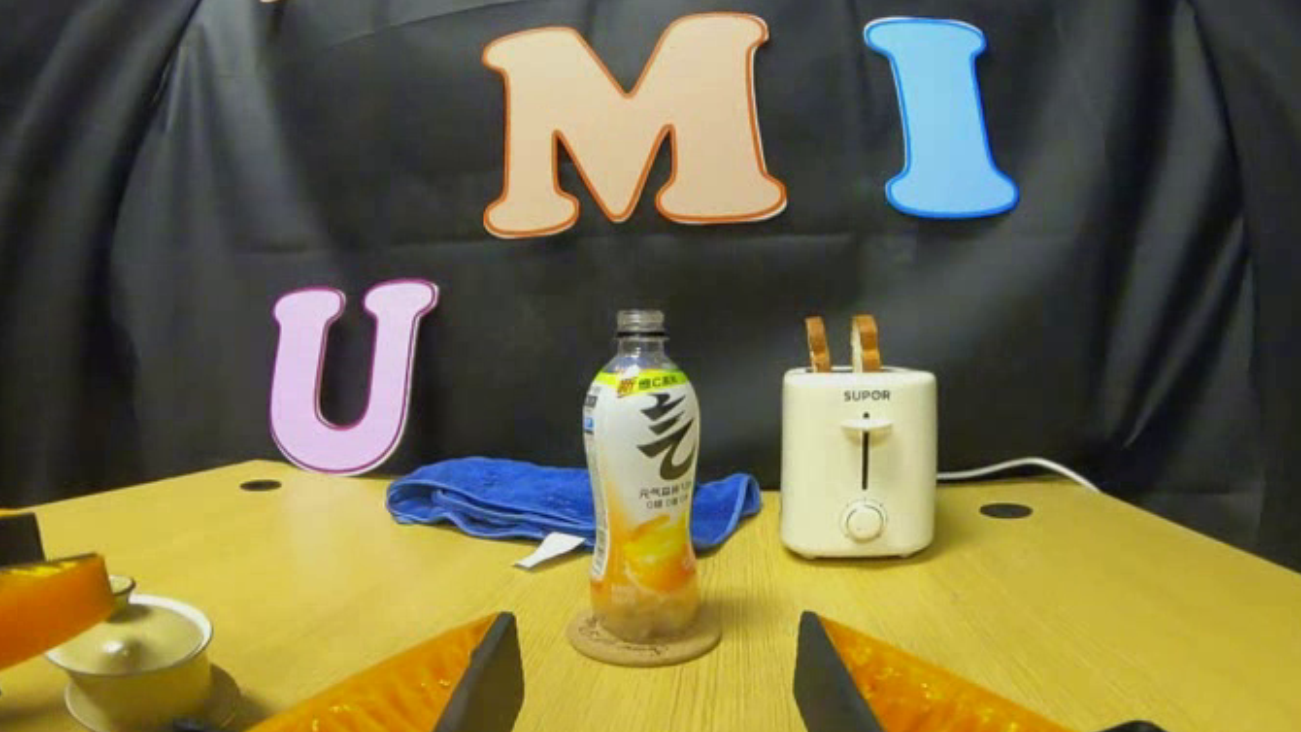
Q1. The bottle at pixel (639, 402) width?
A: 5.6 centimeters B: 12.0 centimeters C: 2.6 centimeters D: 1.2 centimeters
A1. A: 5.6 centimeters

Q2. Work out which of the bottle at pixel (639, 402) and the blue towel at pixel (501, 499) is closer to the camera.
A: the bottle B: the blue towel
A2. A: the bottle

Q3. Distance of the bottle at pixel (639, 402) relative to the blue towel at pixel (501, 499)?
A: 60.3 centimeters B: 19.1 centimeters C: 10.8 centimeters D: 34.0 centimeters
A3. D: 34.0 centimeters

